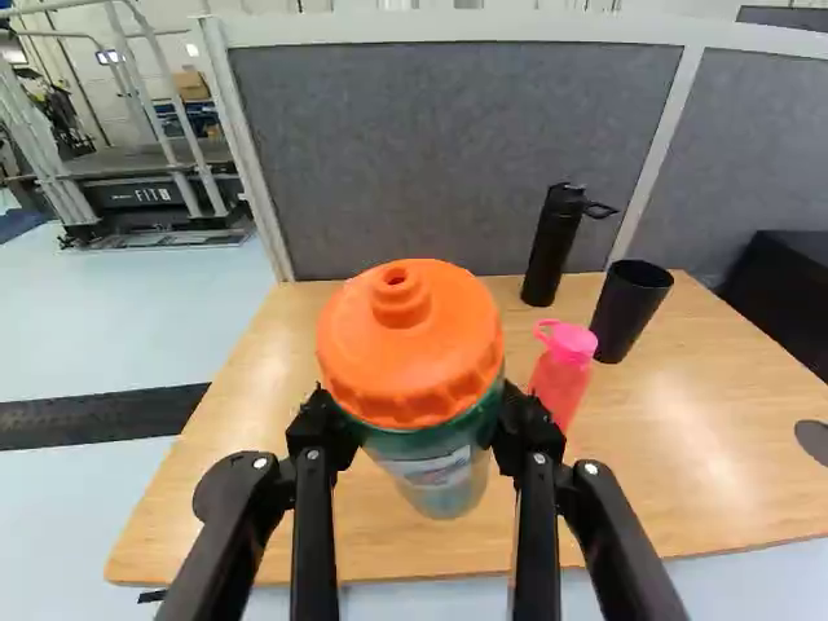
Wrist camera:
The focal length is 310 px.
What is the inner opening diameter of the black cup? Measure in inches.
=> 3in
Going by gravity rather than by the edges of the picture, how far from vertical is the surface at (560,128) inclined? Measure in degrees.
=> 0°
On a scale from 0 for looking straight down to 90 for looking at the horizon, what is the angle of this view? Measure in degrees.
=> 54°
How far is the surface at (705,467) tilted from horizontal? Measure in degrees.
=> 0°
